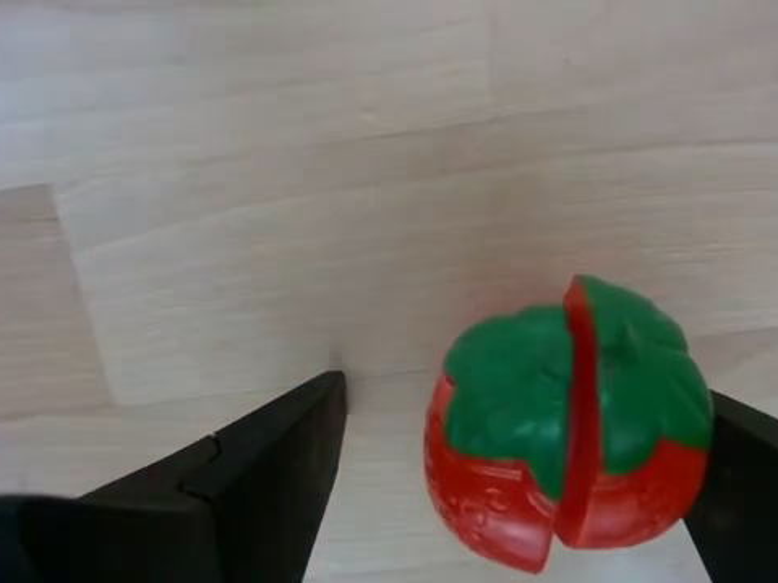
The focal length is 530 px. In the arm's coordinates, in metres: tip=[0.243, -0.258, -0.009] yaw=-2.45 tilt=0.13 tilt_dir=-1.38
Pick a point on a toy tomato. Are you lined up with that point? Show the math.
Toy tomato: pixel (571, 415)
Going straight down, the gripper lands at: (486, 388)
Gap right in the image: about 0.008 m
Gap up in the image: about 0.011 m (as if seen from straight overhead; perspective puts the point's pixel below the landing spot)
Image right, in the arm's axes = (cos(yaw), sin(yaw)) = (cos(-2.45), sin(-2.45)) = (-0.770, -0.638)
Image up, in the arm's axes = (-sin(yaw), cos(yaw)) = (0.638, -0.770)
Move = gap right * image right + gap up * image up = 0.008 * (-0.770, -0.638) + 0.011 * (0.638, -0.770) = (0.001, -0.014) m
Goal = tip + move = (0.243, -0.258) + (0.001, -0.014) = (0.244, -0.272) m
Length of the move = sqrt(0.001^2 + (-0.014)^2) = 0.014 m
Lined up (within 0.02 m)? 0.014 < 0.02, so yes
